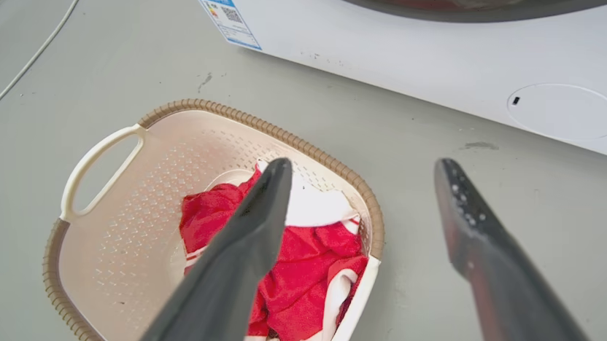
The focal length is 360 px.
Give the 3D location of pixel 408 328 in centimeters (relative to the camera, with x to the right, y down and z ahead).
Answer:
(11.9, 18.0, 40.5)

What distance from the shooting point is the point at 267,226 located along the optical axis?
94 millimetres

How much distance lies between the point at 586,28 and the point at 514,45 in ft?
0.211

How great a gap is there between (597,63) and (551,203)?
195mm

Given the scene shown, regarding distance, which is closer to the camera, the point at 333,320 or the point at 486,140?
the point at 333,320

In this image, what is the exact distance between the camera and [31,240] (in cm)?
60.2

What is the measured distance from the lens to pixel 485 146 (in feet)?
1.505

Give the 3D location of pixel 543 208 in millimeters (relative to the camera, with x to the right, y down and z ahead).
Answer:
(295, 49, 409)

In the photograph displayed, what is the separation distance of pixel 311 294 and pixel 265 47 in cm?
37.1

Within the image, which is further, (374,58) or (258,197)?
(374,58)

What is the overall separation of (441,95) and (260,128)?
23.7cm

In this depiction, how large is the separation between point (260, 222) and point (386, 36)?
36.0 centimetres

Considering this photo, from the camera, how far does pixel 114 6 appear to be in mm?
798

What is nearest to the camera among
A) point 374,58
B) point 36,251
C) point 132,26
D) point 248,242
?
point 248,242

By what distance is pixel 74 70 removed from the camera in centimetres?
74.4

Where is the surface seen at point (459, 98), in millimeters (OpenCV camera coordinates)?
(198, -92, 432)

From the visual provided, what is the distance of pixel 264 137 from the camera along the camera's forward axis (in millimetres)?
389

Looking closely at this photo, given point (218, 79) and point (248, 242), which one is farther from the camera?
point (218, 79)

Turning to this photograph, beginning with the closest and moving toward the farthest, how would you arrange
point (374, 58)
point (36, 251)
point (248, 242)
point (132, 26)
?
point (248, 242) < point (374, 58) < point (36, 251) < point (132, 26)

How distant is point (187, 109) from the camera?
1.371ft

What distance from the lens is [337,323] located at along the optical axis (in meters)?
0.364

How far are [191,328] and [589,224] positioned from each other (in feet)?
1.580

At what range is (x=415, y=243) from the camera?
0.438 metres
